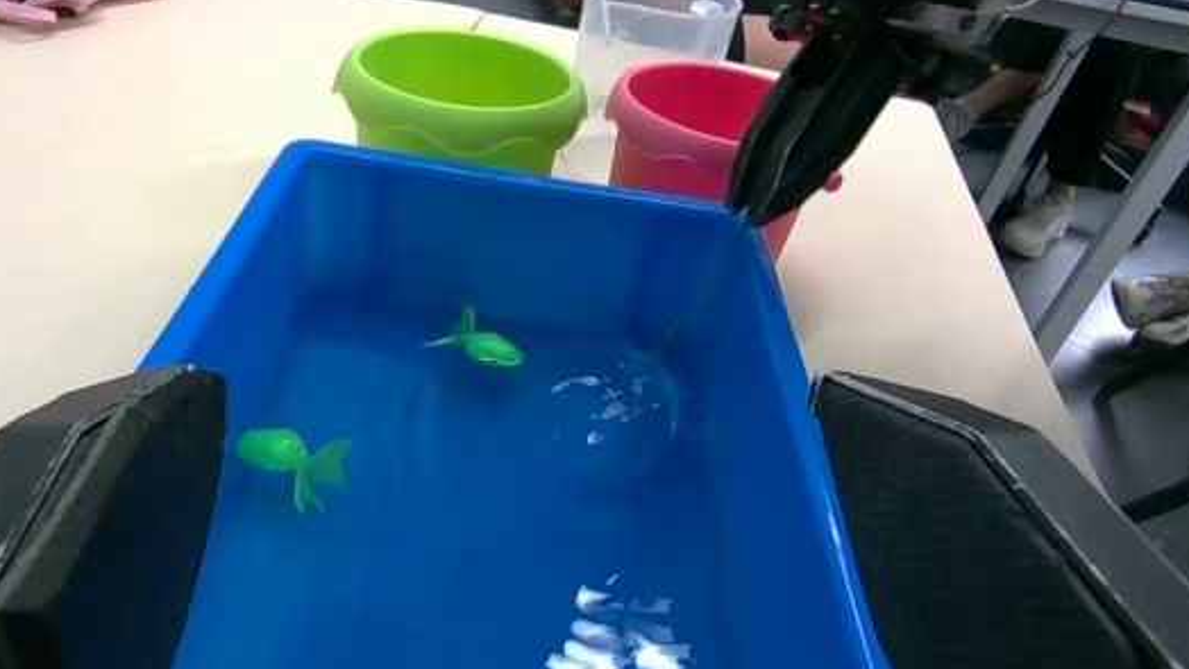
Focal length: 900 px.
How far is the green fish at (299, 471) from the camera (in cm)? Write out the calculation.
Actual span ≈ 3.1 cm
Edges: (250, 464), (344, 479)
Apparent span = √((344 − 250)² + (479 − 464)²) = 95 px
Distance from the camera = focal length × actual span / apparent span = 900 × 3.1 / 95 = 29.4 cm
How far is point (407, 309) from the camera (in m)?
0.377
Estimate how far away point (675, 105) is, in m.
0.455
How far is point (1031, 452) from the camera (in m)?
0.071
